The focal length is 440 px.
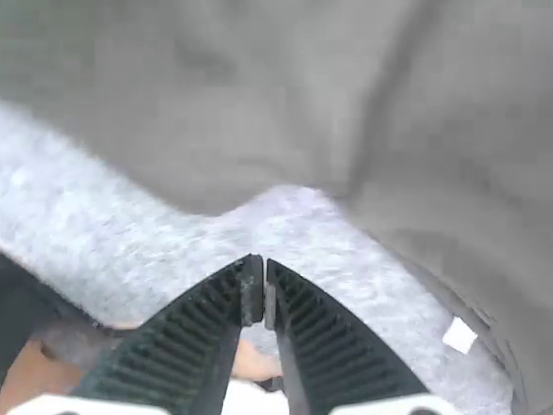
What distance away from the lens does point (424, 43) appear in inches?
5.50

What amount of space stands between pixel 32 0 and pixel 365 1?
0.347ft

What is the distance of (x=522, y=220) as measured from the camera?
176 millimetres

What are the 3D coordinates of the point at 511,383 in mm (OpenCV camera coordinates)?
(127, 96, 239)

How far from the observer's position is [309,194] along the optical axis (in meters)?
0.178

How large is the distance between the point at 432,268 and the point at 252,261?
0.323ft

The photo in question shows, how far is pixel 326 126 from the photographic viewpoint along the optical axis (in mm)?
160

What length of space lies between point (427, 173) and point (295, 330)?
0.093 metres

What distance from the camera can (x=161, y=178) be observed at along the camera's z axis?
18.0 cm

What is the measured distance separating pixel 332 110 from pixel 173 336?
94 mm

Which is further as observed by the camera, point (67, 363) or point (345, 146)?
point (67, 363)

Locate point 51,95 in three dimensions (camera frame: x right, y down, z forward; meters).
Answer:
(-0.081, -0.040, 0.163)

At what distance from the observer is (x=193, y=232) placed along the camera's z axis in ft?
0.641

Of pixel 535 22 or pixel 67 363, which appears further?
pixel 67 363

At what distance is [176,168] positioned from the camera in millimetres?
176

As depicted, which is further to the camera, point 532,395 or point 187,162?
point 532,395

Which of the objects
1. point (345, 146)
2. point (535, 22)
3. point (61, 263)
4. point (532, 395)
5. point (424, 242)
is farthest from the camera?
point (532, 395)

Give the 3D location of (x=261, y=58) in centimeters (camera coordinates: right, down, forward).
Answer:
(-0.5, -5.0, 14.7)

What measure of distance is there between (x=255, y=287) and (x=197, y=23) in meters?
0.086

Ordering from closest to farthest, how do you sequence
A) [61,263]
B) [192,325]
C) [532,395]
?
[192,325] < [61,263] < [532,395]

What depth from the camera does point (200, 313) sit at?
0.109 metres

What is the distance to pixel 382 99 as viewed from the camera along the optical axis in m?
0.151

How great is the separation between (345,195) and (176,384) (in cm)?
10.9
